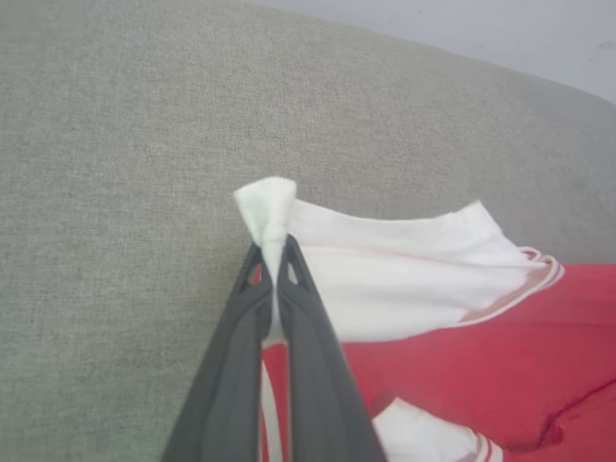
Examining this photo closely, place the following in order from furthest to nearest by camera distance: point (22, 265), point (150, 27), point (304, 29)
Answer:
point (304, 29) > point (150, 27) > point (22, 265)

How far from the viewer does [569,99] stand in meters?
0.436

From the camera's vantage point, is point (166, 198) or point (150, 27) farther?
point (150, 27)

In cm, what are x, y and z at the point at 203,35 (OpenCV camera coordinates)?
(-9.1, -17.2, 26.2)

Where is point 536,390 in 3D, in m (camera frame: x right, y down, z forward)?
(0.156, 0.110, 0.222)

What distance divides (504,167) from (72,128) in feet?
1.184

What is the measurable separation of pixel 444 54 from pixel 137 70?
0.347 metres

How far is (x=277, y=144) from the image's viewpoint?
0.231 metres

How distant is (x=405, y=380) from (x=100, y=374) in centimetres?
16.4

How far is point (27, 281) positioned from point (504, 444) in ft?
0.954

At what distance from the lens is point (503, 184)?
0.298m

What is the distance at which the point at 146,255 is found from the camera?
17.0 cm

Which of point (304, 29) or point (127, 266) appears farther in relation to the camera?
point (304, 29)

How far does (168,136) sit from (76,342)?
0.134m

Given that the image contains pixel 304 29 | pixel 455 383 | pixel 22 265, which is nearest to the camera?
pixel 22 265

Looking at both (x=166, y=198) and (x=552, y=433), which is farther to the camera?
(x=552, y=433)

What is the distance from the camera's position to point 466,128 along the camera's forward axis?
1.043 ft

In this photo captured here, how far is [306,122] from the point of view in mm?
249

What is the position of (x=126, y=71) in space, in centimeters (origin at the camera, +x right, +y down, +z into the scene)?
(-13.4, -11.9, 21.7)

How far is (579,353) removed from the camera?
24.5cm

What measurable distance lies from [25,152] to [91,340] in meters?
0.120

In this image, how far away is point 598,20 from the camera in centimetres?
55.2

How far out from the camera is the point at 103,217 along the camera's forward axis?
170 mm
